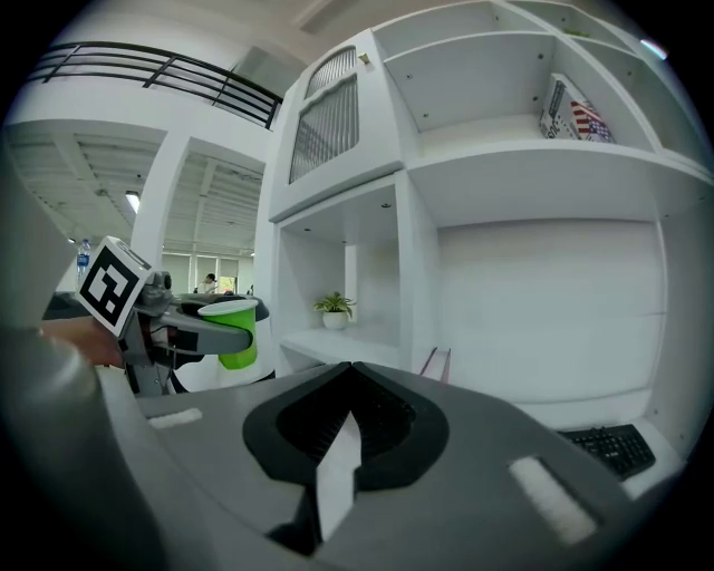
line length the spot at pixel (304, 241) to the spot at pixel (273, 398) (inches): 14.0
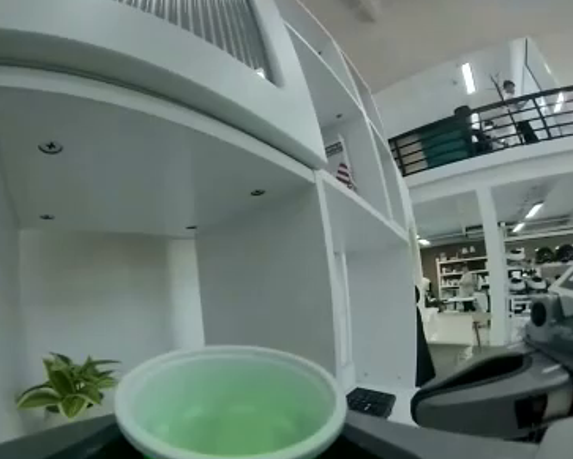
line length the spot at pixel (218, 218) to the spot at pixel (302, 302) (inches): 5.8
